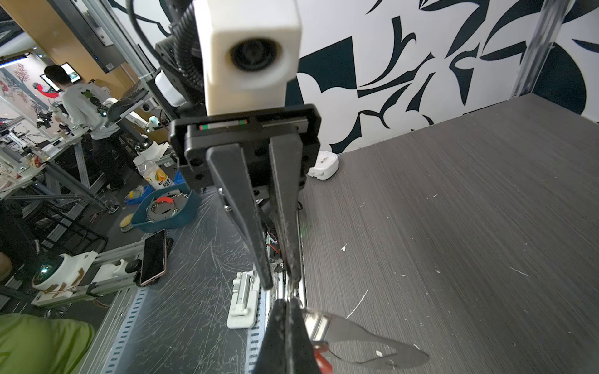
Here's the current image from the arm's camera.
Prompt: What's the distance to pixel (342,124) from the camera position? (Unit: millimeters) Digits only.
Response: 713

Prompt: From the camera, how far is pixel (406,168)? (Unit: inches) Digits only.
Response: 22.5

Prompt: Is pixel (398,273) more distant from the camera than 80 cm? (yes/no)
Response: no

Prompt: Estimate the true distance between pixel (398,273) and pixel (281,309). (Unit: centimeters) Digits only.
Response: 41.4

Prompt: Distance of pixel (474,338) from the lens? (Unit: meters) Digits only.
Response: 0.321

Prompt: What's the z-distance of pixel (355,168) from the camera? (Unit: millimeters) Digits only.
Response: 639

